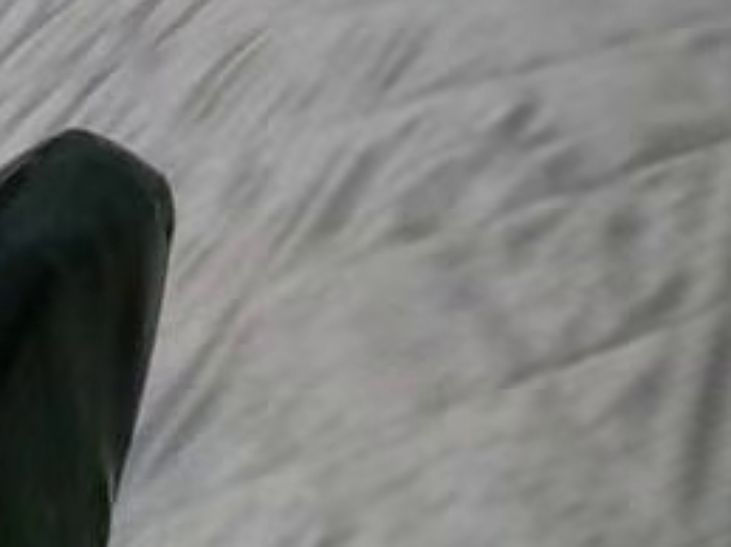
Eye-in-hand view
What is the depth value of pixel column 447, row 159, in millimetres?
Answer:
approx. 607mm
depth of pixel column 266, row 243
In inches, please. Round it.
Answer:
approx. 22in
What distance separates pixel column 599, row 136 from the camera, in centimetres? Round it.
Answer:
approx. 62cm
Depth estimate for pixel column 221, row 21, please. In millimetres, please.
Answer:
approx. 688mm
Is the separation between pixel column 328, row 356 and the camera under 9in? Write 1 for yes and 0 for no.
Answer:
0
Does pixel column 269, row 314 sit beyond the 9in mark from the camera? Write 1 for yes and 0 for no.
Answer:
1
